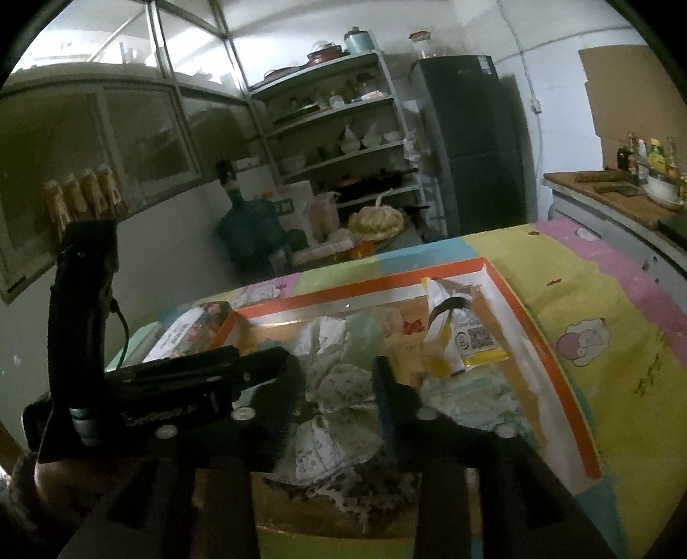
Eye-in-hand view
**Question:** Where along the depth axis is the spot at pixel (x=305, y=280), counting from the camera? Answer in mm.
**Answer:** about 410 millimetres

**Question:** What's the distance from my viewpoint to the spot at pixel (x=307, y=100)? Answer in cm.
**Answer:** about 170.6 centimetres

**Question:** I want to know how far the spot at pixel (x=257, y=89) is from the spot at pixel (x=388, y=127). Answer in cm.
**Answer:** about 103.5 centimetres

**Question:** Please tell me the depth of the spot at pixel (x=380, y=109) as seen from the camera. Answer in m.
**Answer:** about 1.659 metres

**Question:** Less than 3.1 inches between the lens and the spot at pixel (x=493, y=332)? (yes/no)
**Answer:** no

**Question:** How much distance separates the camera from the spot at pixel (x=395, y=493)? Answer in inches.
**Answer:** about 4.0 inches

